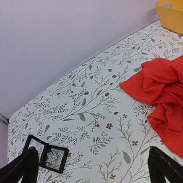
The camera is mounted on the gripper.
How far is it, along the gripper's heading, from the fingertips to the display box seen at (46, 155)? Give it in meters. No need to be exact. Approx. 0.14 metres
In end-effector terms, how much left/right and up/down until the tool tip points at the display box seen at (46, 155)? Give it in meters. No need to be exact. Left by 0.13 metres, down by 0.21 metres
